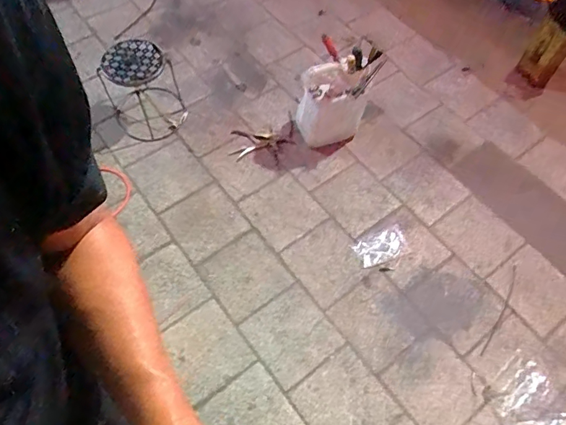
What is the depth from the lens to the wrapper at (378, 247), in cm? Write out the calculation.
Edges: (358, 258), (404, 237)
Physical size across the line of sight: about 17.6 cm
Size in the image = sqrt((404 - 358)^2 + (258 - 237)^2) = 51 px
Focal length: about 440 px
Depth = focal length * physical size / size in the image = 440 * 17.6 / 51 = 151.8 cm
